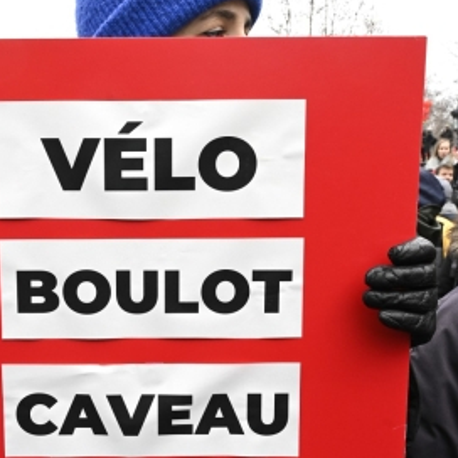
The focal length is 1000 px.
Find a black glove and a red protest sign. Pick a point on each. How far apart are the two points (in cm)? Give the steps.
Black glove: pixel (406, 290), depth ≈ 96.8 cm
Red protest sign: pixel (145, 307), depth ≈ 99.7 cm
Gap in the image plane ≈ 25.3 cm
Depth gap = 99.7 - 96.8 = 2.9 cm
Straight-line distance = √(gap in the image plane² + depth gap²) = √(25.3² + 2.9²) = 25.5 cm
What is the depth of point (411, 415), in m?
1.030
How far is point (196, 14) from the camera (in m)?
1.101
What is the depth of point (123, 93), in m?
0.964
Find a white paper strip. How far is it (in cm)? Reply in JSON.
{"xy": [149, 160], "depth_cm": 97.4}
